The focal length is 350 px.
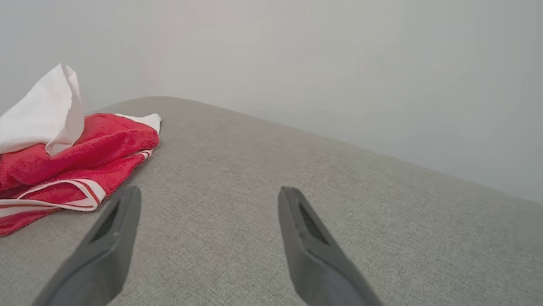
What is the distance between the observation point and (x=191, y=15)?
691 millimetres

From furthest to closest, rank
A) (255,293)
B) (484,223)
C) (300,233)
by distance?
1. (484,223)
2. (255,293)
3. (300,233)

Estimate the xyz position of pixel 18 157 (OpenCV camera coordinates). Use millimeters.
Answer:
(-220, 5, 271)

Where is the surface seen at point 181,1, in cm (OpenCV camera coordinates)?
(-18.5, -31.5, 69.0)

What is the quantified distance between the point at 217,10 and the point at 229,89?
15.7cm

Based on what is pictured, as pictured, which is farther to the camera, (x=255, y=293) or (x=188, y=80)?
(x=188, y=80)

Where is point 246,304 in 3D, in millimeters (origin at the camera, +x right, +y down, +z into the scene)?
(-16, 92, 217)

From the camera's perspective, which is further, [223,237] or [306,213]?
[223,237]

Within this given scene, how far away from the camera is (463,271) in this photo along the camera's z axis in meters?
0.254

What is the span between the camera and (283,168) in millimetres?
357

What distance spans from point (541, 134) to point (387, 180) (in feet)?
0.871

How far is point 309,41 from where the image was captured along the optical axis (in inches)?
23.35

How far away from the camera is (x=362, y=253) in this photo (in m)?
0.259

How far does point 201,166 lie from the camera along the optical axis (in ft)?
1.152

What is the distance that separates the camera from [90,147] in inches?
12.13

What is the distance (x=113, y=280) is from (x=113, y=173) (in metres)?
0.250

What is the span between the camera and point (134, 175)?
1.084ft

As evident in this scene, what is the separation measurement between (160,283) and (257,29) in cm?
51.8

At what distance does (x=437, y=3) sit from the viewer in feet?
1.592

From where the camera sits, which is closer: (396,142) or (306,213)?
(306,213)

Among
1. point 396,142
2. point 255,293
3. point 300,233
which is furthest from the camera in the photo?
point 396,142

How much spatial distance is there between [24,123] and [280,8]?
44.7 centimetres

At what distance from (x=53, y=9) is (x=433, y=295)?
0.894m
